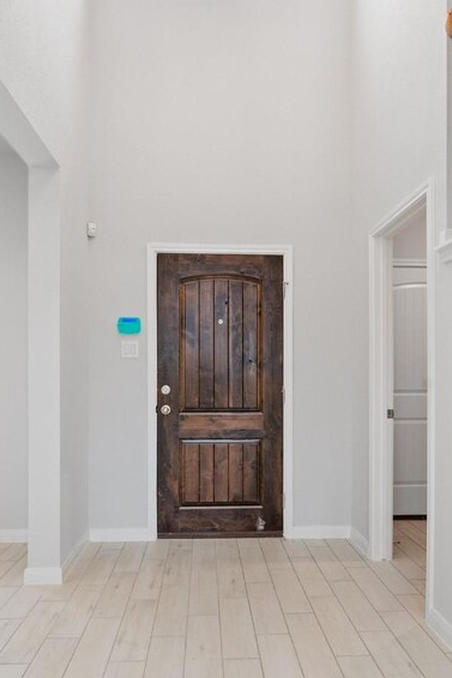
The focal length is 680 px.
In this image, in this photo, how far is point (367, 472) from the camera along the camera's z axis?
4.39 meters

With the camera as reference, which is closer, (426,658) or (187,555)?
(426,658)

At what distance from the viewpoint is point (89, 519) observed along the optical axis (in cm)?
473

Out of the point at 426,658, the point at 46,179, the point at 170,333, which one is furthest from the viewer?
the point at 170,333

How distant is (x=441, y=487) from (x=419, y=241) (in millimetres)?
2954

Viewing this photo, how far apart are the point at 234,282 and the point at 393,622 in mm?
2580

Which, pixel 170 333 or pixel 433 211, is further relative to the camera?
pixel 170 333

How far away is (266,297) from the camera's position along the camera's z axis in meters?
4.90

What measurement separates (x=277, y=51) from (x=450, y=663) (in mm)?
4098

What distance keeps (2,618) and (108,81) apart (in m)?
3.58

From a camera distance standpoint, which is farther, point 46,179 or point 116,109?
point 116,109

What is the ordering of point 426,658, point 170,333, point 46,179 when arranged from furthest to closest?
point 170,333 → point 46,179 → point 426,658

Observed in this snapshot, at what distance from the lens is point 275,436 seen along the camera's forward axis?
4848 mm

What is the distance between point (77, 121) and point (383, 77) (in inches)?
75.2

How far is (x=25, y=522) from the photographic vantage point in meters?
4.72

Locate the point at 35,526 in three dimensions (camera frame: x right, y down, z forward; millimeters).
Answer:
(-1082, 1065, 3828)

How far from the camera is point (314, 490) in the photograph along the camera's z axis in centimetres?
484

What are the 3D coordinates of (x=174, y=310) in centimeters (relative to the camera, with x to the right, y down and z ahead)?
(-37, -20, 485)

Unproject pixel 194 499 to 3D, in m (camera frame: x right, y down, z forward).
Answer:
(-0.22, 1.16, 4.83)

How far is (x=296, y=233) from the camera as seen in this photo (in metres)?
4.91

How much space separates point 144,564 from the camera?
4.17 metres

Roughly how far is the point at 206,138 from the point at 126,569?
9.77 feet

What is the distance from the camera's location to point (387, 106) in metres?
4.01
